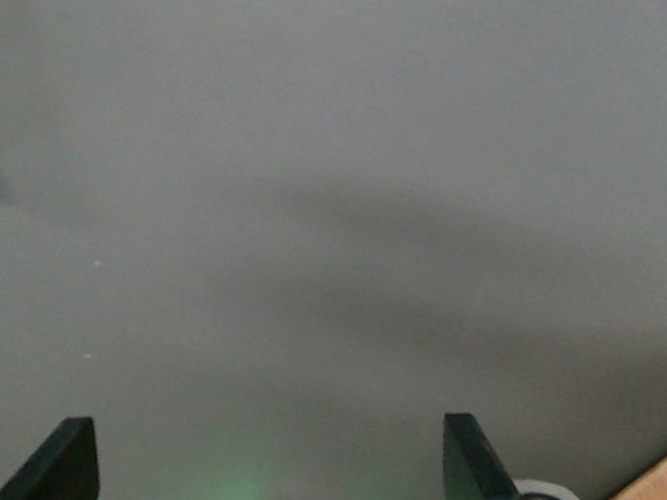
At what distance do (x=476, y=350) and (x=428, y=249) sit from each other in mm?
125

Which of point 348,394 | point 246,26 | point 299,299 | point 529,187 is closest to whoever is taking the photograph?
point 246,26

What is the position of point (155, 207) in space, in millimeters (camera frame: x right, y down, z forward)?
(-175, -41, 575)

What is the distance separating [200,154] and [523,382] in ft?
1.34

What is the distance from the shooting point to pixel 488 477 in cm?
11.9

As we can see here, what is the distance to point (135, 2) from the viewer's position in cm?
50.5

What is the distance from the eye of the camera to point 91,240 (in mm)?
589

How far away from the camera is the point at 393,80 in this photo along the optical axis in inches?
20.71

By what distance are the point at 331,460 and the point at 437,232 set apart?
11.62 inches

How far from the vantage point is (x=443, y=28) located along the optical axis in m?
0.51

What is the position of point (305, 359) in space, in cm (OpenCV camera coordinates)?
(-3.0, 11.6, 63.4)

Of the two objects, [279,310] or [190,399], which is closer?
[279,310]

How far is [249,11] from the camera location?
50.7cm

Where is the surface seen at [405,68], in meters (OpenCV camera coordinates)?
(0.063, -0.160, 0.522)

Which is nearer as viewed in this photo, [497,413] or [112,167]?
[112,167]

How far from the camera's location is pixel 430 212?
0.57 metres

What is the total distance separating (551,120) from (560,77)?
38mm

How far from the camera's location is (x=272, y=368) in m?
0.64

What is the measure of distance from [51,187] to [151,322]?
170 mm

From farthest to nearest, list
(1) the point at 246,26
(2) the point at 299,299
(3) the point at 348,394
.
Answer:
(3) the point at 348,394 > (2) the point at 299,299 > (1) the point at 246,26

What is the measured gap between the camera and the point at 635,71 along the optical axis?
0.52 m

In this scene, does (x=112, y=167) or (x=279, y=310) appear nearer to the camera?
(x=112, y=167)

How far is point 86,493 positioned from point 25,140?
501 mm
